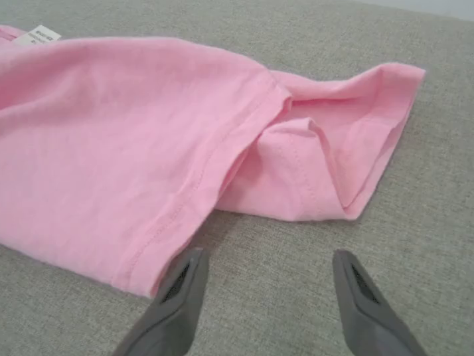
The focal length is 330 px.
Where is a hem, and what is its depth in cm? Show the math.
Location: (159, 244)
Edge pixels: (128, 291), (275, 79)
Span in pixels = √((275 - 128)² + (291 - 79)²) = 258 px
True span ≈ 11.9 cm
Distance = focal length · true span / span in pixels = 330 · 11.9 / 258 = 15.2 cm
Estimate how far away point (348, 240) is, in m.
0.153
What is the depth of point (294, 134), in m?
0.145
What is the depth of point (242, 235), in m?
0.158
